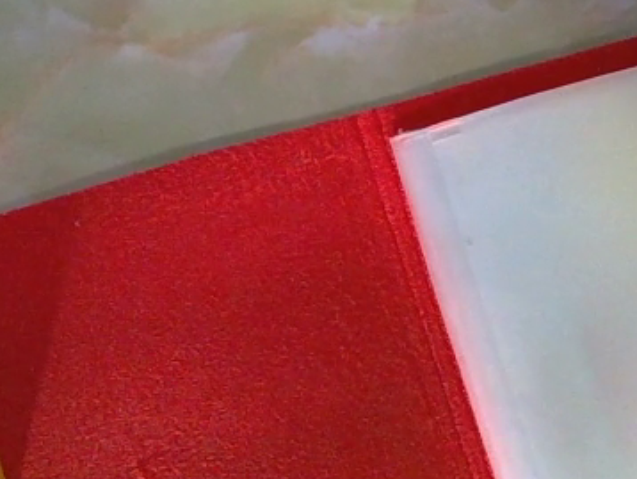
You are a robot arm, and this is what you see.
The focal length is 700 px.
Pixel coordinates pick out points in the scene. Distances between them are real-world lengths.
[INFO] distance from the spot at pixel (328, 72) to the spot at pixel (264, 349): 4.6 cm
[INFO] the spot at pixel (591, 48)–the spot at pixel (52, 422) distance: 10.8 cm
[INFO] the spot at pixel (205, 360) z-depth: 10.4 cm
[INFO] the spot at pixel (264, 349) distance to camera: 10.6 cm
